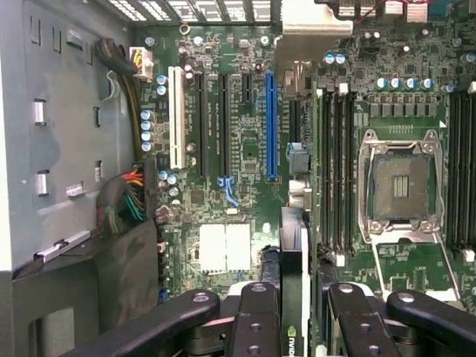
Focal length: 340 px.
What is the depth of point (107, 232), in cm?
23.5
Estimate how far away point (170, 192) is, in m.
0.30
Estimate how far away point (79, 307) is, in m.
0.18
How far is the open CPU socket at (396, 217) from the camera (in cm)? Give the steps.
True span ≈ 7.9 cm
Opposite edges: (358, 222), (444, 211)
Span in pixels = sqrt((444 - 358)^2 + (222 - 211)^2) = 87 px
Distance = focal length * true span / span in pixels = 340 * 7.9 / 87 = 30.9 cm
